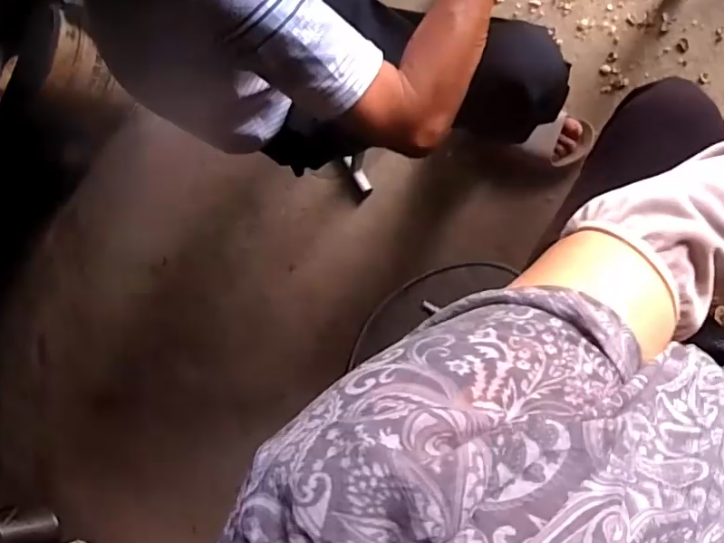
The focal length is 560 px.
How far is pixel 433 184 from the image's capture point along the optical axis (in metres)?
1.013

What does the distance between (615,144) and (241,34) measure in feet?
1.211

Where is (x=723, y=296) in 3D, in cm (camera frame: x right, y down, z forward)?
(56.6, 5.7, 75.7)

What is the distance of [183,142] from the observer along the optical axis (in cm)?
132.6

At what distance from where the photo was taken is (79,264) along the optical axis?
162.9 centimetres

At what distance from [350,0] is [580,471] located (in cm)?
71.8

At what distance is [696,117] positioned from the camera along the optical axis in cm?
44.7

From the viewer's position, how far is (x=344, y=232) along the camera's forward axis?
3.851ft

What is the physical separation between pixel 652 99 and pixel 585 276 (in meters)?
0.304

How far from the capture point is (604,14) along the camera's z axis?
2.821 ft

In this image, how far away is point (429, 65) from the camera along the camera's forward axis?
1.660 feet

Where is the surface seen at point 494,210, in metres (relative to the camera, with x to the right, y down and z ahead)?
(0.233, -0.108, 0.963)

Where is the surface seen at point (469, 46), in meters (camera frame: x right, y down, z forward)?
(0.099, -0.220, 0.509)

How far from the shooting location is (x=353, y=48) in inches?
19.41

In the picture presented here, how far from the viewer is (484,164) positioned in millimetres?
961
